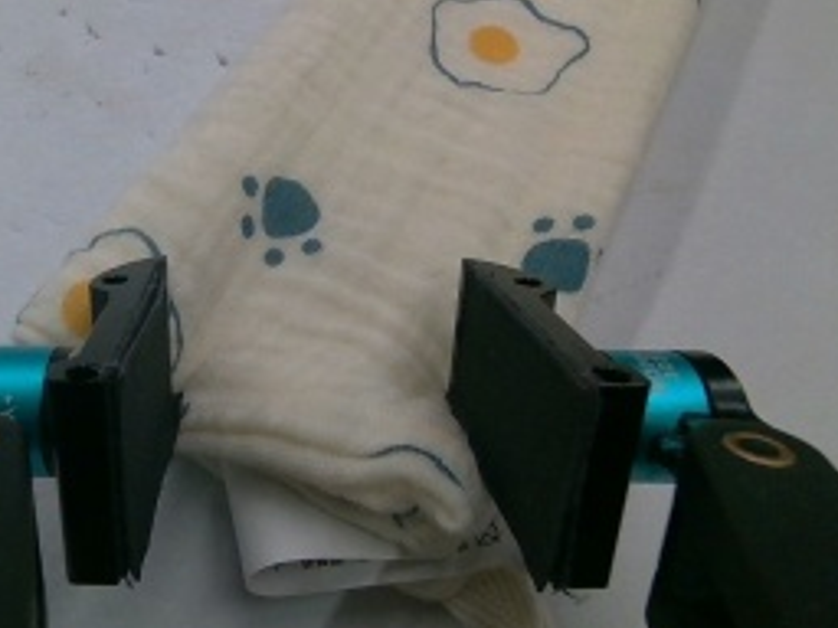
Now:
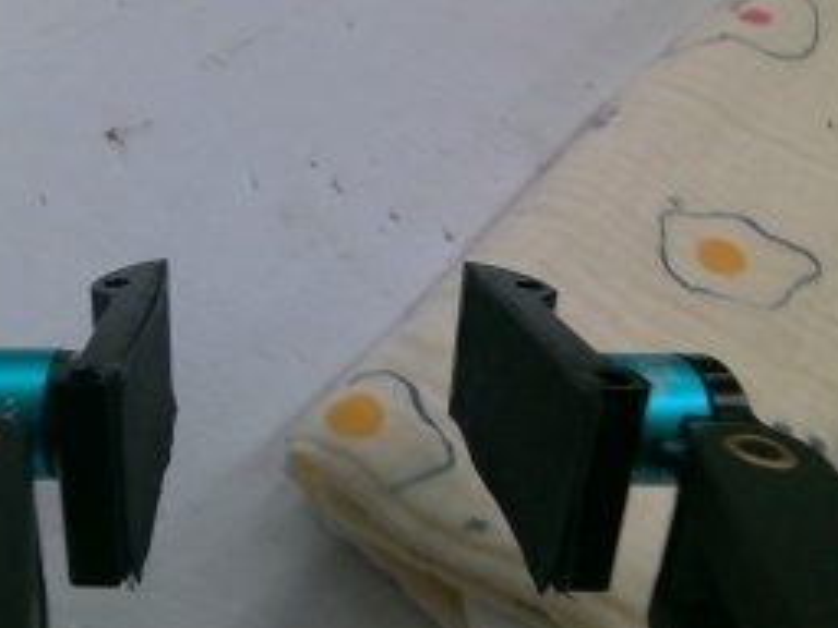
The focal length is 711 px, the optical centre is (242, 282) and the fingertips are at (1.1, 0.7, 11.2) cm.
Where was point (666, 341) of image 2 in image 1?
[439, 145]
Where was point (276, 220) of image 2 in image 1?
[22, 80]
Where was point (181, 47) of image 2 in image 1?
out of view
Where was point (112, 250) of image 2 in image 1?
out of view
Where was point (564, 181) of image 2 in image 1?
out of view
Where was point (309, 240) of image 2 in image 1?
[61, 94]
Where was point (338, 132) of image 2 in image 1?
out of view
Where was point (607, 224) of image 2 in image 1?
[376, 18]
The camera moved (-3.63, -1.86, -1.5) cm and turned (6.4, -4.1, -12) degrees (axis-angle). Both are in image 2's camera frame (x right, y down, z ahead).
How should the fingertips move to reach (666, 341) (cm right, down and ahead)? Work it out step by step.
Same point in image 1: (439, 145)
Lens distortion: small
Corrected for the turn = (439, 145) rotated by (-6.4, 4.1, 12) degrees = (508, 273)
Disparity in x = 508 - 666 = -158 px
Pixels from centre = 508 - 242 = 266 px
Depth = (focal length * move right - pixels from centre * move ahead) / disparity = (711 * (-3.63) - 266 * (-1.5)) / (-158) = (-2580.93 - (-399)) / (-158) = -2181.93 / (-158) = 13.8 cm
Right of the camera = (x - centre x) * depth / focal length = (666 - 242) * 13.8 / 711 = 8.2 cm
Down from the camera = (y - centre y) * depth / focal length = (341 - 282) * 13.8 / 711 = 1.1 cm
Offset = (right, down, depth) - fingertips = (8.2, 1.1, 13.8) - (1.1, 0.7, 11.2) = (7.1, 0.4, 2.6) cm
Is that point where the fingertips would close? no
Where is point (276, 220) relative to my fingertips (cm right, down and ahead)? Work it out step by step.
Same point in image 1: (22, 80)
Lens distortion: small
Corrected for the turn = (22, 80) rotated by (-6.4, 4.1, 12) degrees = (118, 132)
Disparity in x = 118 - 276 = -158 px
Pixels from centre = 118 - 242 = -124 px
Depth = (focal length * move right - pixels from centre * move ahead) / disparity = (711 * (-3.63) - (-124) * (-1.5)) / (-158) = (-2580.93 - 186) / (-158) = -2766.93 / (-158) = 17.5 cm
Right of the camera = (x - centre x) * depth / focal length = (276 - 242) * 17.5 / 711 = 0.8 cm
Down from the camera = (y - centre y) * depth / focal length = (220 - 282) * 17.5 / 711 = -1.5 cm
Offset = (right, down, depth) - fingertips = (0.8, -1.5, 17.5) - (1.1, 0.7, 11.2) = (-0.3, -2.2, 6.3) cm
Is that point where the fingertips would close? no
